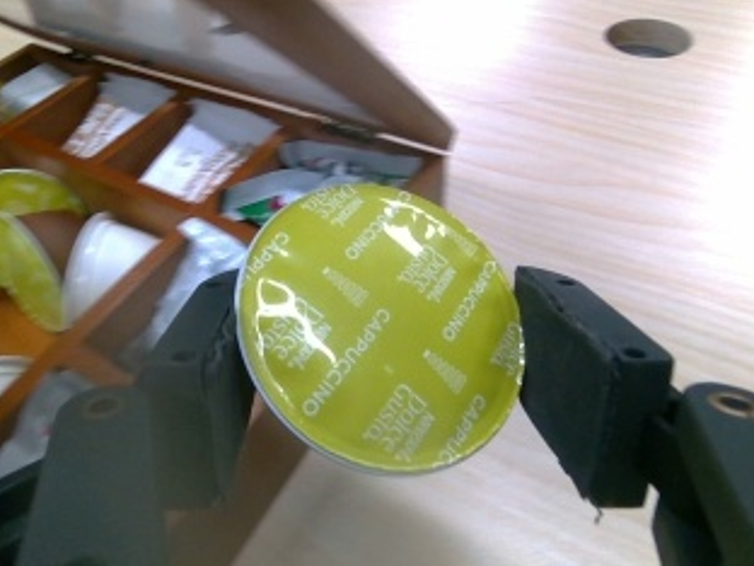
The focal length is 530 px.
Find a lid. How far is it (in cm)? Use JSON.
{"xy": [380, 332], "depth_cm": 8.2}
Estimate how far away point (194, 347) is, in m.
0.073
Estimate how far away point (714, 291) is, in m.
0.206
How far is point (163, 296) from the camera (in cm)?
17.7
